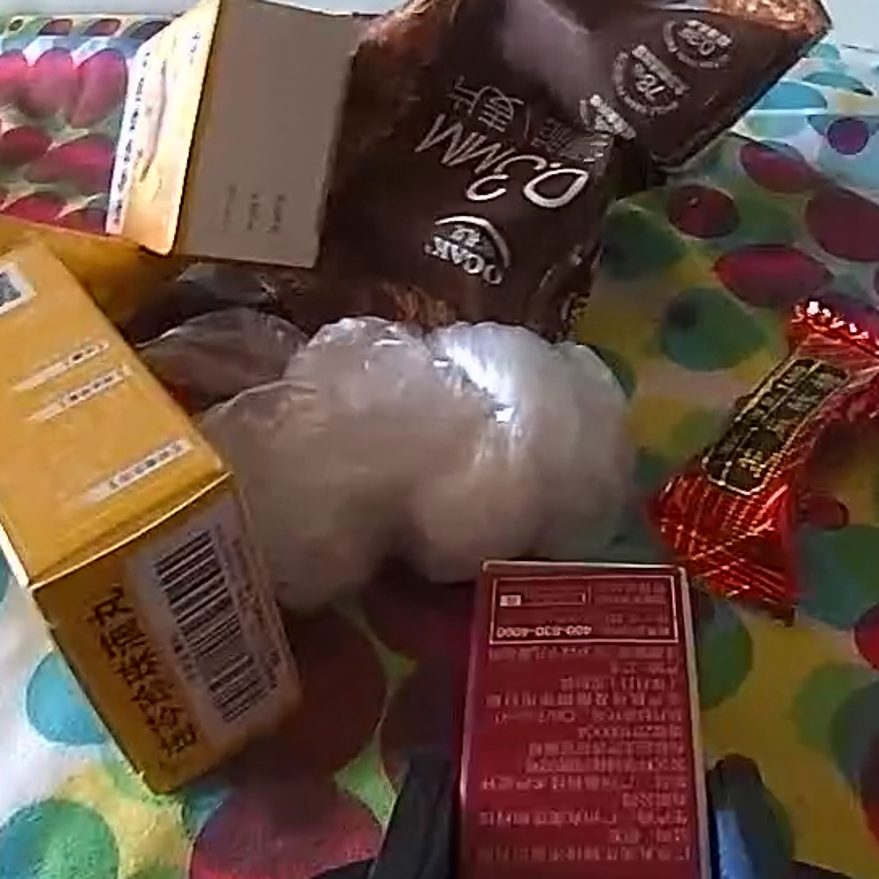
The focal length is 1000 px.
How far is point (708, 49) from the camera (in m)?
0.164
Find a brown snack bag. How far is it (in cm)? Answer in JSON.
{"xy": [534, 133], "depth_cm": 19.3}
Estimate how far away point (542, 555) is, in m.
0.159
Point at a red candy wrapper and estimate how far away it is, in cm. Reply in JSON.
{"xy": [789, 457], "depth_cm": 16.2}
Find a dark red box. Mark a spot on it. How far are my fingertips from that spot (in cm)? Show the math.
Where the fingertips would meet: at (587, 809), depth: about 12.9 cm
Dark red box: at (584, 762), depth: about 11.3 cm
Ahead = object depth - fingertip depth = 11.3 - 12.9 = -1.6 cm
Right of the fingertips: about -0.1 cm
Down from the fingertips: about -1.0 cm
Total distance = sqrt(ahead^2 + right^2 + down^2) = sqrt((-1.6)^2 + (-0.1)^2 + (-1.0)^2) = 1.9 cm
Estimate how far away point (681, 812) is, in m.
0.108
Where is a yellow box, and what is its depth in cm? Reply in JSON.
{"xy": [99, 507], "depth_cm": 11.2}
